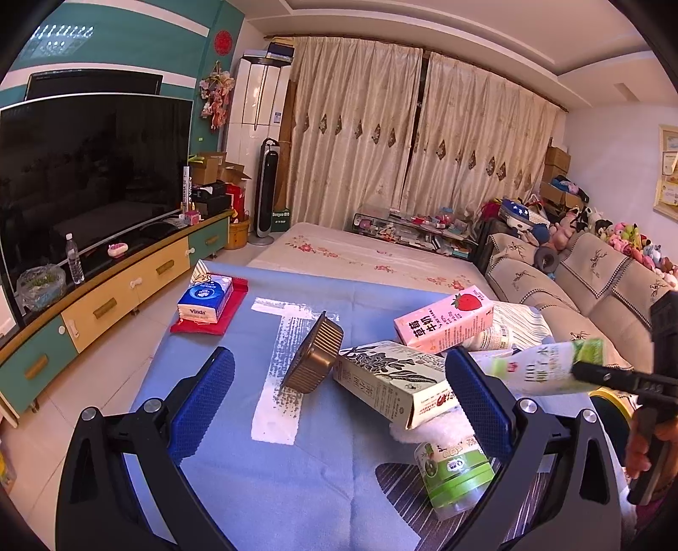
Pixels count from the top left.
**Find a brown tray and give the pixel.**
(315, 360)

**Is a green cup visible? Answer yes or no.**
yes

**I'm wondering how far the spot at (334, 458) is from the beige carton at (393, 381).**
roughly 8.4 centimeters

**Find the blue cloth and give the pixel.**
(296, 474)

